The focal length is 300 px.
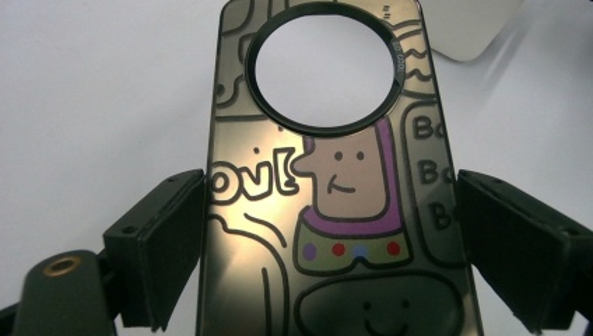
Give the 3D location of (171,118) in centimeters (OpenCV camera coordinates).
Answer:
(-8.8, -3.5, 21.2)

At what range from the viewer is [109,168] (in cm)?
18.8

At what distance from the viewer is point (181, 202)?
0.245 feet

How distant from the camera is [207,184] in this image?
3.47 inches

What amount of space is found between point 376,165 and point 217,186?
0.046 metres

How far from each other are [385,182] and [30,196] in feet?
0.659

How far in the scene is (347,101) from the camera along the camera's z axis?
9.31 inches

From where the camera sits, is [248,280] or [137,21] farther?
[137,21]

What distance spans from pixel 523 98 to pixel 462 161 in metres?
0.102

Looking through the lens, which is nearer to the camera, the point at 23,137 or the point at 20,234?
the point at 20,234

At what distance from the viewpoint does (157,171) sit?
191mm

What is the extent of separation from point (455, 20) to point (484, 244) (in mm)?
234

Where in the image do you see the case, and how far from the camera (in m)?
(350, 182), 0.086 m

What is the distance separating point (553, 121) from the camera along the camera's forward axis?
24.7 cm

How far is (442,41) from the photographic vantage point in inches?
10.41

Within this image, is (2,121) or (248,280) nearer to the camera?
(248,280)

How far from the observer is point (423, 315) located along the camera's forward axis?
7.4 cm

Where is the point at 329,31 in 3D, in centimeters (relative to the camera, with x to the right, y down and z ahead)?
(3.0, -12.6, 27.9)
